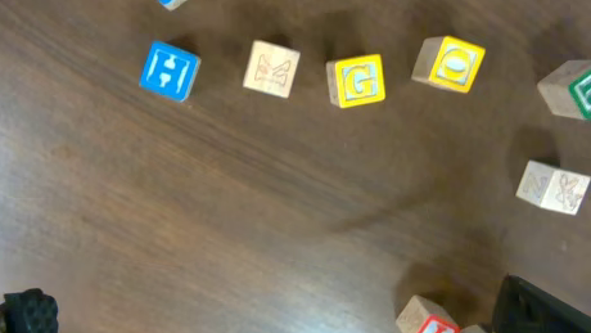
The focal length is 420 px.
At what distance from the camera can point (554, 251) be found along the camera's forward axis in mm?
365

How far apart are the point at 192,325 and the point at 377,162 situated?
0.199 metres

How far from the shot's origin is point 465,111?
1.067 ft

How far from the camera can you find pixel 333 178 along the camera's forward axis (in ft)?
1.061

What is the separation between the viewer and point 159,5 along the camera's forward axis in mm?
278

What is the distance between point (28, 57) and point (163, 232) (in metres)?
0.157

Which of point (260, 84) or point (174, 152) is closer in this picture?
point (260, 84)

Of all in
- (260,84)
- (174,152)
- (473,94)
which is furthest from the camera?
(473,94)

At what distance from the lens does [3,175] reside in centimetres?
28.9

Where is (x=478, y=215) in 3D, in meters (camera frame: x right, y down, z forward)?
(0.147, 0.039, 0.347)

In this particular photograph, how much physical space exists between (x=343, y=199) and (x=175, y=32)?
0.175 metres

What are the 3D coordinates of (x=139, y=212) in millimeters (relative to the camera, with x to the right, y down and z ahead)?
(-119, 35, 309)

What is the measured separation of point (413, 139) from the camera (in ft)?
1.066

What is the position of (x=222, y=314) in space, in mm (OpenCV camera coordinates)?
(-60, 121, 338)

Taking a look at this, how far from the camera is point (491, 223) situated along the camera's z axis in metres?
0.351

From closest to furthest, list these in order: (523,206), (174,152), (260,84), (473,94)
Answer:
1. (260,84)
2. (174,152)
3. (473,94)
4. (523,206)

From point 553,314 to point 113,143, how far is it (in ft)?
0.932

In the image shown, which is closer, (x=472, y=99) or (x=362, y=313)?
(x=472, y=99)

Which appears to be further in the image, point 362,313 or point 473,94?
point 362,313

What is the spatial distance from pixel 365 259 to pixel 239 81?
0.173 metres

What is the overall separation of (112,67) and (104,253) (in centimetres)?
14.2

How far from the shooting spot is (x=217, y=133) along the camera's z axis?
0.303m

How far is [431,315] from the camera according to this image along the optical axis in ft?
1.086
